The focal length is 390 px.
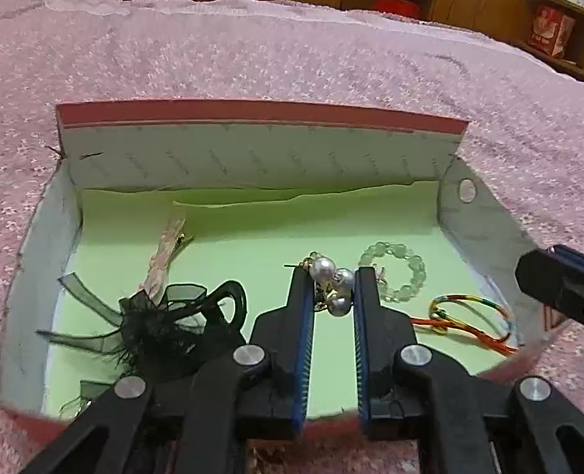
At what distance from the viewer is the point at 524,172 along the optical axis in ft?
1.14

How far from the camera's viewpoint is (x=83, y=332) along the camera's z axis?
0.591 feet

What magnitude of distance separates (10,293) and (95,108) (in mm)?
112

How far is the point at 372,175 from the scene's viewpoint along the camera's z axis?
0.27 meters

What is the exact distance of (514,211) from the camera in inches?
11.59

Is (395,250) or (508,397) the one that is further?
(395,250)

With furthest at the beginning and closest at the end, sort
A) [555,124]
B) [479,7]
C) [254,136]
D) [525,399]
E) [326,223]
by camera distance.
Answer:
[479,7] > [555,124] > [326,223] > [254,136] > [525,399]

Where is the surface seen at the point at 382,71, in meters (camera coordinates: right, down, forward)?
(0.118, -0.216, 0.463)

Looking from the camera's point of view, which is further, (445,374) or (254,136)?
(254,136)

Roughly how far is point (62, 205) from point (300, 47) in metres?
0.40

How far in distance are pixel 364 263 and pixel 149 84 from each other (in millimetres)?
306

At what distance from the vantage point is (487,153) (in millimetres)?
363

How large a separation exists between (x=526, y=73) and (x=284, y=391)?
0.70 meters

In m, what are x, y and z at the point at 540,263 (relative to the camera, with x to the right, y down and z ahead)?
(0.091, 0.013, 0.122)

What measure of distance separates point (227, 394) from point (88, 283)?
0.17 meters

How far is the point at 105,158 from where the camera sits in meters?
0.21

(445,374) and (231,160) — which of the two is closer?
(445,374)

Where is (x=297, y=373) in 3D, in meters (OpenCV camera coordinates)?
(0.001, 0.029, 0.078)

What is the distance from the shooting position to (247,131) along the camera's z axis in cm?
22.3

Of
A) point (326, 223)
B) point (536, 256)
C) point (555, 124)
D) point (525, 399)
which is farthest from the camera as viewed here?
point (555, 124)

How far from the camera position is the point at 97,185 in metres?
0.23

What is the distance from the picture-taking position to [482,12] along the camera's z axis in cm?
179.3

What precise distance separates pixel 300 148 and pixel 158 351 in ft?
0.50
